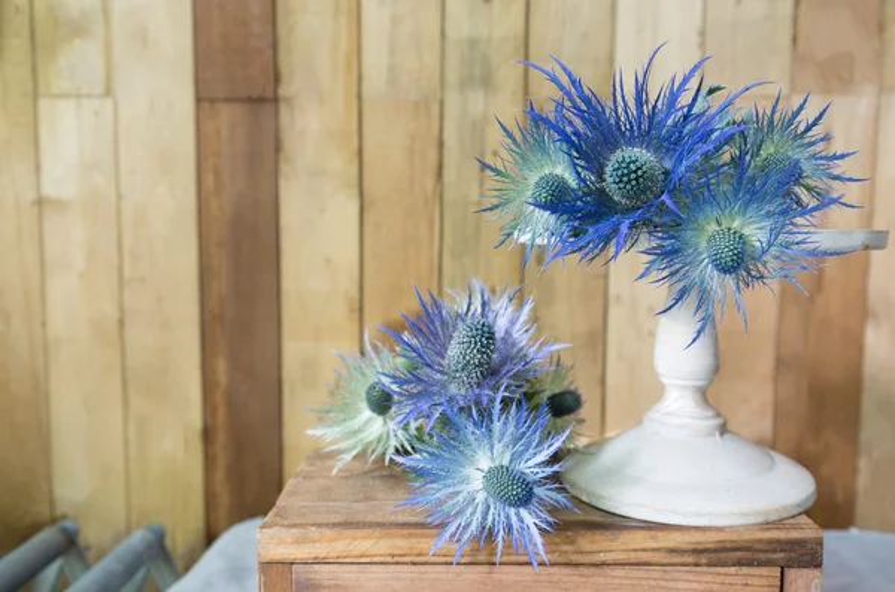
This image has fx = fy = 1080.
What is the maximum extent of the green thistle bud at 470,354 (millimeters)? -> 32
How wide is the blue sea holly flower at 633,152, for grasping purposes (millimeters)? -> 106
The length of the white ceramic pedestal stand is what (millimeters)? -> 167
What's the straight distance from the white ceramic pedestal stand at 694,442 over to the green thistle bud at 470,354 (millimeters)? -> 111
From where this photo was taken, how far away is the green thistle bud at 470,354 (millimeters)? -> 489
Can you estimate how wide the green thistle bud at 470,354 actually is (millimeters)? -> 20
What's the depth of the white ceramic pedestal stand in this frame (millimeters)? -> 494
